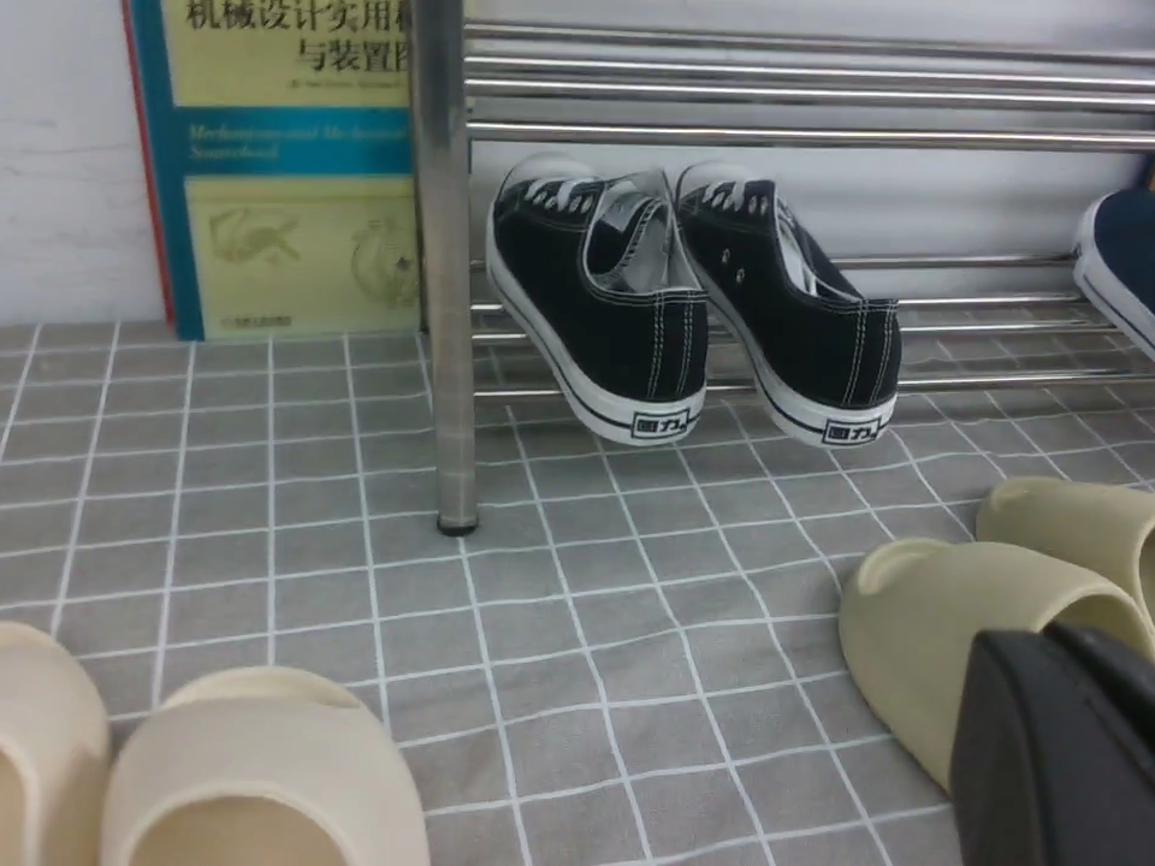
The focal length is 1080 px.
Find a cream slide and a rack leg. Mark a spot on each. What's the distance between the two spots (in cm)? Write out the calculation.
Cream slide: pixel (933, 591), depth ~ 48.7 cm
Rack leg: pixel (442, 142), depth ~ 47.0 cm
Difference in the image plane ~ 29.3 cm
Depth difference = 48.7 - 47.0 = 1.7 cm
Distance = sqrt(difference in the image plane**2 + depth difference**2) = sqrt(29.3**2 + 1.7**2) = 29.3 cm
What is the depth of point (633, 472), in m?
0.643
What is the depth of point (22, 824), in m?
0.362
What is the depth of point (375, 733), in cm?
43.5
